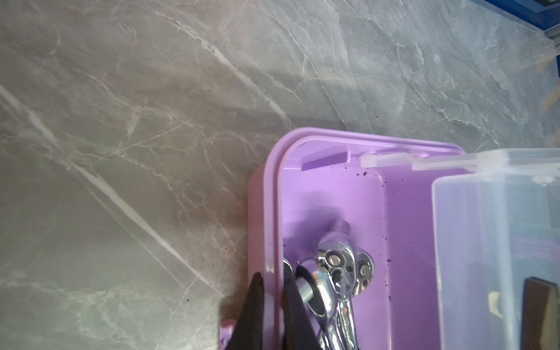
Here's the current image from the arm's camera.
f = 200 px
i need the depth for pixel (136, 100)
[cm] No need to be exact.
13 cm.

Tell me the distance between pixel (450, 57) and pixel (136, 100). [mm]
They're about 362 mm apart.

